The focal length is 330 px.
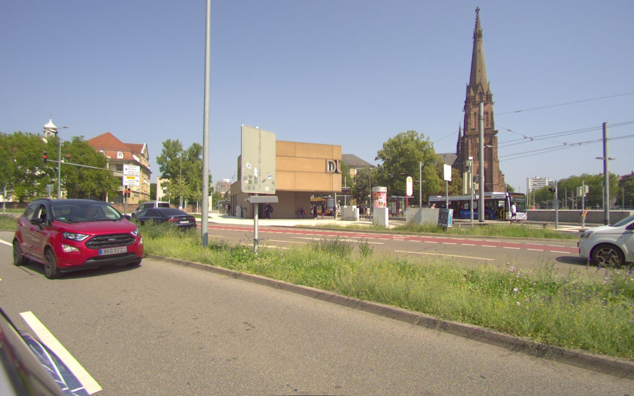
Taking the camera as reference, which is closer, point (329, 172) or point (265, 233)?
point (265, 233)

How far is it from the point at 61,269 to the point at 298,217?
2932cm

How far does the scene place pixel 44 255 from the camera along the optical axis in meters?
6.59

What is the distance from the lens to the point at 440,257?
9563mm

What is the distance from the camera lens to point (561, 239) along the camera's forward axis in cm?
1385

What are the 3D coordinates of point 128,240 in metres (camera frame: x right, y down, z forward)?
(-4.18, 0.98, 7.52)

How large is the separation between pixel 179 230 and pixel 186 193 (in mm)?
30910

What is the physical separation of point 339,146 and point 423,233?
63.5 feet

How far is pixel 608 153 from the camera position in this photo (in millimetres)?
22358

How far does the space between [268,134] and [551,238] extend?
12846 mm

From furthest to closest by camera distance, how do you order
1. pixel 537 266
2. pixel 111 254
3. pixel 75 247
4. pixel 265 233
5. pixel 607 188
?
1. pixel 607 188
2. pixel 265 233
3. pixel 537 266
4. pixel 111 254
5. pixel 75 247

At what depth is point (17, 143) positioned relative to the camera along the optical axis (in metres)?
77.1

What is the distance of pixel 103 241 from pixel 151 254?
1.84m

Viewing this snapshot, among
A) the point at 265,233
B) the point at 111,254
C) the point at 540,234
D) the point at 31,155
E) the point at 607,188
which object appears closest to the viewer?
the point at 111,254

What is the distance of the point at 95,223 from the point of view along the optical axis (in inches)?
286

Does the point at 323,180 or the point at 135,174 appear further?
the point at 135,174

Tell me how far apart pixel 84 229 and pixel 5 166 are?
8569 cm

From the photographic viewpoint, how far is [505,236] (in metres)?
14.9

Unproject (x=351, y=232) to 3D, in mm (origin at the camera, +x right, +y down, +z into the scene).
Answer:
(2276, 1977, 18939)

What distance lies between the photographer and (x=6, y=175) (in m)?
68.2

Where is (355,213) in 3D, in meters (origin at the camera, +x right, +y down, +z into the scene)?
(3.97, 1.51, 30.25)

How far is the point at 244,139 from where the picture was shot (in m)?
7.96

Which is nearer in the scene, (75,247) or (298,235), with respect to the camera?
(75,247)
